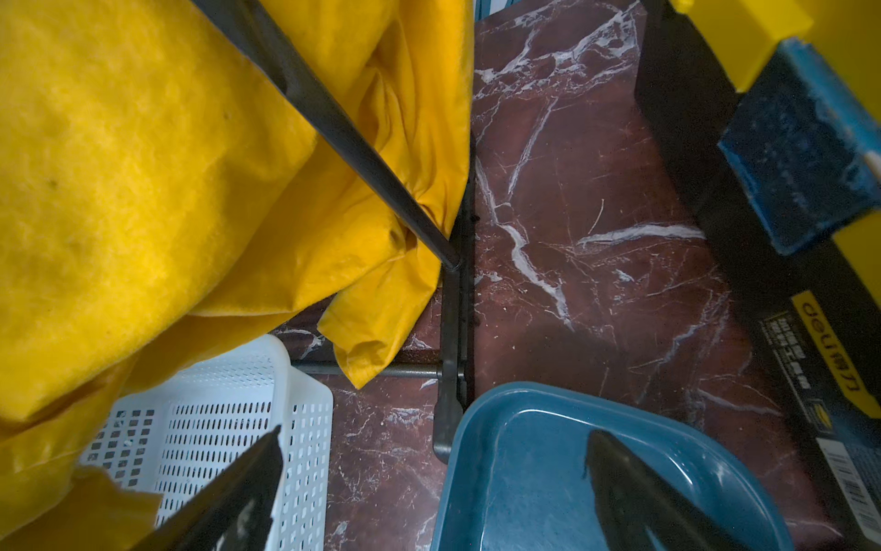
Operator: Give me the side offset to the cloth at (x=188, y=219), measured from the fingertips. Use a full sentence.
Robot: Relative to the jaws, the side-to-side position of the cloth at (x=188, y=219) is 9.0 centimetres left.
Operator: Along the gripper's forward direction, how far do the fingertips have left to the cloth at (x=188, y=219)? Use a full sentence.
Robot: For the fingertips to be even with the cloth at (x=188, y=219), the arm must advance 4.5 centimetres.
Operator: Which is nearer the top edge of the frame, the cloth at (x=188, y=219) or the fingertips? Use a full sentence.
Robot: The cloth at (x=188, y=219) is nearer the top of the frame than the fingertips.
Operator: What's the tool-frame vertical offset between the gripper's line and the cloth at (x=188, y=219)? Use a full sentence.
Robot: Viewed through the wrist-mounted camera, the cloth at (x=188, y=219) is displaced vertically from the gripper's boresight by 5.3 centimetres up.
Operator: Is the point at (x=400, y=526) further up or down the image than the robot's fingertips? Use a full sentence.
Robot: The point at (x=400, y=526) is further down in the image.
